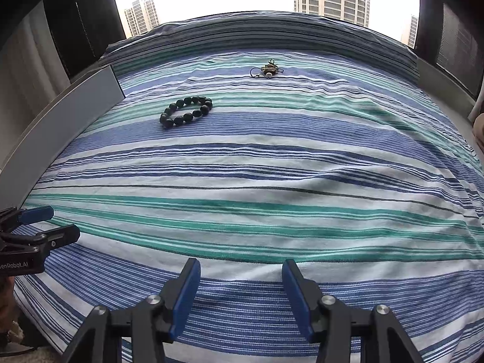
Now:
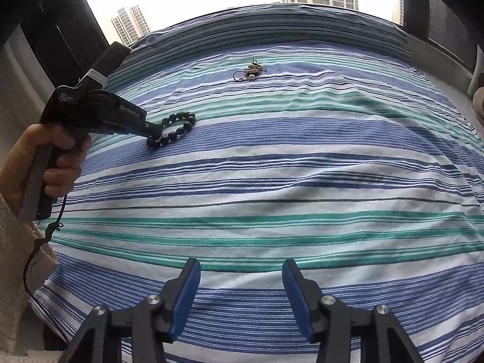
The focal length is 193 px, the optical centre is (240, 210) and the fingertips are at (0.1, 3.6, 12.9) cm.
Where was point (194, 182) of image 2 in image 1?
[208, 164]
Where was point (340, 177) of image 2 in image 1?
[359, 175]
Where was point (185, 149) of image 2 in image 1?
[199, 132]
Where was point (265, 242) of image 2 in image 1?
[287, 231]
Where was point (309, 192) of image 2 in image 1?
[330, 186]
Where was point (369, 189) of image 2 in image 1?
[385, 190]
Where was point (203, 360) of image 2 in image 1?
out of view
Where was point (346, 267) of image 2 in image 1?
[369, 262]
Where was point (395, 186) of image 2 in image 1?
[407, 190]
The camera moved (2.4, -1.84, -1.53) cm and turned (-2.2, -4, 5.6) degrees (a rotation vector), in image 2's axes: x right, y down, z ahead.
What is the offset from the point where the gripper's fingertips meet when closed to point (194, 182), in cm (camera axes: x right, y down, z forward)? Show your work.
Same point in image 1: (208, 164)
Lens distortion: small
Corrected for the turn = (208, 164) rotated by (2.2, 4, -5.6) degrees = (217, 159)
Shift in x = 217 − 194 = 23 px
Pixels from centre = 217 − 240 = -23 px
Depth = (focal length × move right − pixels from centre × move ahead) / shift = (193 × 2.4 − (-23) × (-1.53)) / 23 = (463.2 − 35.19) / 23 = 428.01 / 23 = 18.6 cm
Right of the camera ≈ -4.6 cm
Down from the camera ≈ -2.7 cm
Offset = (right, down, depth) − fingertips = (-4.6, -2.7, 18.6) − (0.1, 3.6, 12.9) = (-4.7, -6.3, 5.7) cm
Would closing now pinch that exact spot? no
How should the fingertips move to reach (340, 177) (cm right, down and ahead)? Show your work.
Same point in image 1: (359, 175)
Lens distortion: too large to triangulate
Depth ≈ 15.5 cm
Right of the camera ≈ 8.9 cm
Down from the camera ≈ -2.9 cm
Offset = (right, down, depth) − fingertips = (8.9, -2.9, 15.5) − (0.1, 3.6, 12.9) = (8.8, -6.5, 2.6) cm
Would closing now pinch that exact spot? no
